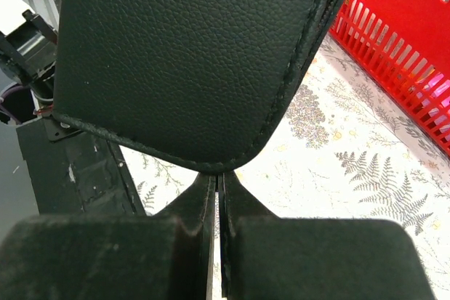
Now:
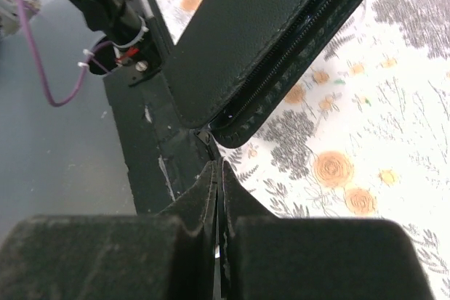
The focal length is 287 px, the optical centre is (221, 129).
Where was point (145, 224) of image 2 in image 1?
on the gripper
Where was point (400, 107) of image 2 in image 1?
[289, 183]
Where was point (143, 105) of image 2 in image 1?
[67, 163]
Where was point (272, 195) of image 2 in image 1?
hidden
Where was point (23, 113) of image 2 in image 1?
out of view
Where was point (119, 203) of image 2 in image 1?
hidden
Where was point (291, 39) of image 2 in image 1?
moved
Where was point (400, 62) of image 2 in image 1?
[289, 148]
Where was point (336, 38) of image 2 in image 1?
hidden
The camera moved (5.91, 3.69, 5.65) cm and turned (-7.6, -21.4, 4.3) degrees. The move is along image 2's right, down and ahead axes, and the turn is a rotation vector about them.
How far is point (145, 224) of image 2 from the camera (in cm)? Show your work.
Match in image 1: it moves with the camera, so can't triangulate
Estimated depth: about 3.4 cm
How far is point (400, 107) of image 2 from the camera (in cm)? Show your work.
Match in image 1: (289, 183)
Lens distortion: small
With the camera's turn undone = (289, 183) rotated by (7.6, 21.4, -4.3) degrees = (421, 140)
Disparity in y = 140 - 107 = 33 px
Pixels from centre = 140 - 129 = 11 px
Depth = (focal length * move down - pixels from centre * move ahead) / disparity = (287 * 3.69 - 11 * 5.65) / 33 = (1059.03 - 62.15) / 33 = 996.88 / 33 = 30.2 cm
